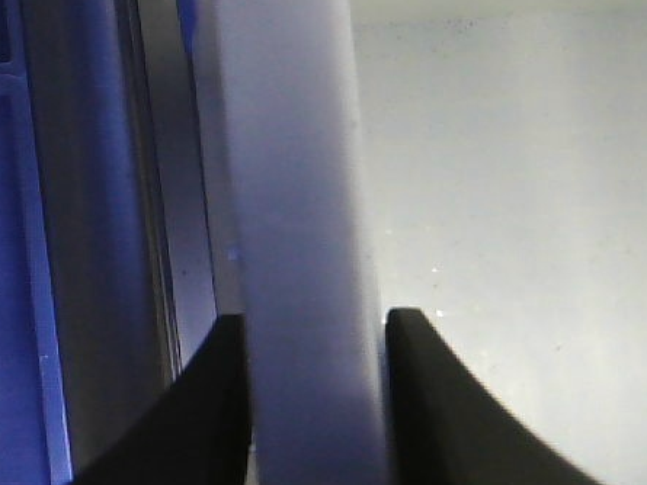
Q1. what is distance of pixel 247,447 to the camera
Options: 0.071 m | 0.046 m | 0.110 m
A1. 0.110 m

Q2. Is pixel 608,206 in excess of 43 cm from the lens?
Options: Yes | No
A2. No

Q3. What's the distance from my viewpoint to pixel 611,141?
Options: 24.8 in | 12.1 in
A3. 12.1 in

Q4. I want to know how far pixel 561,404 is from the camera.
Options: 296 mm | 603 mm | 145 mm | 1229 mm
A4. 296 mm

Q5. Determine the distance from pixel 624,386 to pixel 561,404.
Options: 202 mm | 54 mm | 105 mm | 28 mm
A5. 28 mm

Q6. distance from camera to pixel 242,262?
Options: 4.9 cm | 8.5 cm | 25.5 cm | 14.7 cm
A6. 8.5 cm

